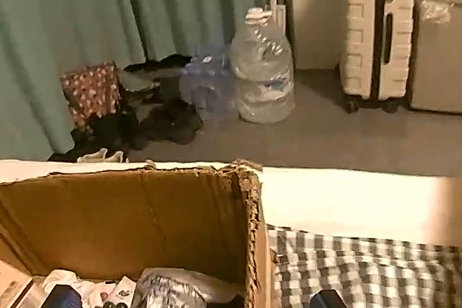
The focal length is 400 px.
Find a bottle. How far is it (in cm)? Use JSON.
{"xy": [260, 49], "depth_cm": 150.8}
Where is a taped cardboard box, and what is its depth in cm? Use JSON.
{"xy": [104, 225], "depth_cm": 33.0}
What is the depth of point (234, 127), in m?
1.623
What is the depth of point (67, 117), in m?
1.691
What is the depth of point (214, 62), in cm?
165.8
